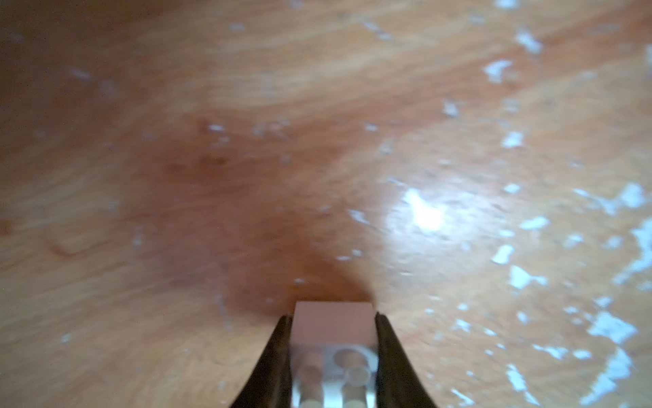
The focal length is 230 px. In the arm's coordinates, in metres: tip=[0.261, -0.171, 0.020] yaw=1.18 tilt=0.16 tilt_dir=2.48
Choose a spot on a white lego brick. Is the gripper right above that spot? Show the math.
White lego brick: at (332, 353)
Where the gripper would land: (329, 326)
Offset right in the picture ≈ 0.000 m
Offset up in the picture ≈ 0.005 m, ignoring height (the point only appears below the landing spot because of the viewpoint)
Picture right, in the arm's axes = (cos(yaw), sin(yaw)) = (cos(1.18), sin(1.18)) = (0.381, 0.925)
Picture up, in the arm's axes = (-sin(yaw), cos(yaw)) = (-0.925, 0.381)
Move = offset right × picture right + offset up × picture up = 0.000 × (0.381, 0.925) + 0.005 × (-0.925, 0.381) = (-0.005, 0.002) m
Goal = tip + move = (0.261, -0.171) + (-0.005, 0.002) = (0.256, -0.169) m
Distance to move = √((-0.005)² + 0.002²) = 0.005 m
Lined up (within 0.02 m)? 0.005 < 0.02, so yes
